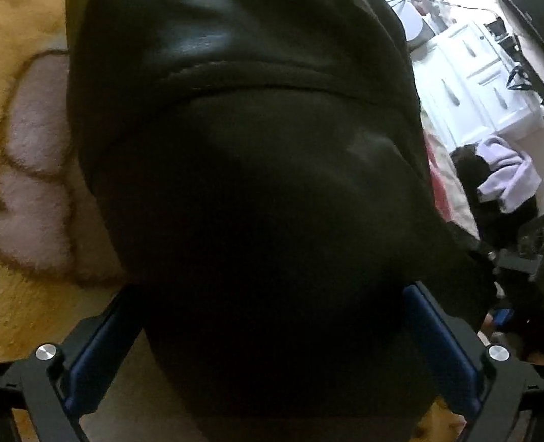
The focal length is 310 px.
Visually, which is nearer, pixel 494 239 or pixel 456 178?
pixel 456 178

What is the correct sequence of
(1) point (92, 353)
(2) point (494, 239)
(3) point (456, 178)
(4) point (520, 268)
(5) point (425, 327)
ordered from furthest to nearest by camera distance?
(2) point (494, 239)
(3) point (456, 178)
(4) point (520, 268)
(5) point (425, 327)
(1) point (92, 353)

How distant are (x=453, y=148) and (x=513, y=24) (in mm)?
863

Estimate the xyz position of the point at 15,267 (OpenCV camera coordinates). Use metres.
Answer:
(-0.098, 0.020, 0.089)

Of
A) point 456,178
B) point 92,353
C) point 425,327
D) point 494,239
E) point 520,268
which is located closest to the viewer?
point 92,353

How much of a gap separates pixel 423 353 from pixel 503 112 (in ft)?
4.36

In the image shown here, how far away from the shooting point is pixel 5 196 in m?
0.09

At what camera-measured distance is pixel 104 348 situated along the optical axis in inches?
2.98

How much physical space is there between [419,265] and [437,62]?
4.701 feet

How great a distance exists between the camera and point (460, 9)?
3.703ft

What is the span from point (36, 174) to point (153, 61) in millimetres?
75

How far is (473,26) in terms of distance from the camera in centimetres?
98.1

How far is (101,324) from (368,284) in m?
0.09

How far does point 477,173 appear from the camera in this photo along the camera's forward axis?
985 mm

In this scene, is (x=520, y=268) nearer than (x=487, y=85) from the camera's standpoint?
Yes

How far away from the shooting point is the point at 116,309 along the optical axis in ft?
0.29

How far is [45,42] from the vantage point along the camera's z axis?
120mm

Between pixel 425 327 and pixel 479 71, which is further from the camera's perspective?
pixel 479 71

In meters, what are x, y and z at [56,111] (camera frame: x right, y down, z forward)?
(-0.104, -0.051, 0.118)

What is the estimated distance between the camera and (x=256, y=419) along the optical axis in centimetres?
8.5

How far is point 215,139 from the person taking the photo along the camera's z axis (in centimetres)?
8.4

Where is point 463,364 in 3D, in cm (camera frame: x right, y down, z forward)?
(5.0, 3.9, 6.5)

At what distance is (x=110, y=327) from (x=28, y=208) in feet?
0.21
